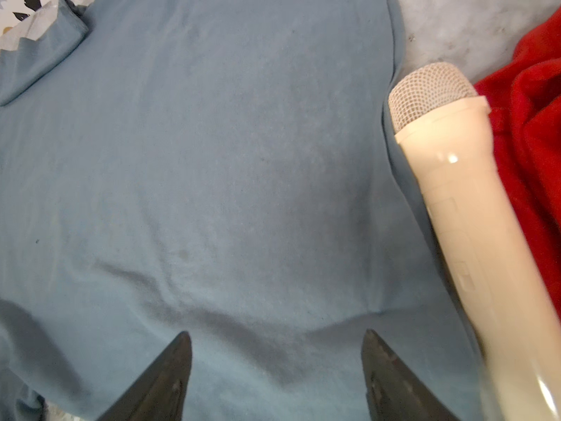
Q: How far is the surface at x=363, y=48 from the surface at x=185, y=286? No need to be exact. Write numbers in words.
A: Twenty-four centimetres.
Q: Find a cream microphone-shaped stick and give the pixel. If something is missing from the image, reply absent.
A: x=455, y=218
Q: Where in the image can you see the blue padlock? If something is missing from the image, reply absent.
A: absent
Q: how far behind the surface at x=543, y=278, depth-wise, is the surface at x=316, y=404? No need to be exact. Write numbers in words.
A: Four centimetres.
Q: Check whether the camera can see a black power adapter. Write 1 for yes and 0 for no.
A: 0
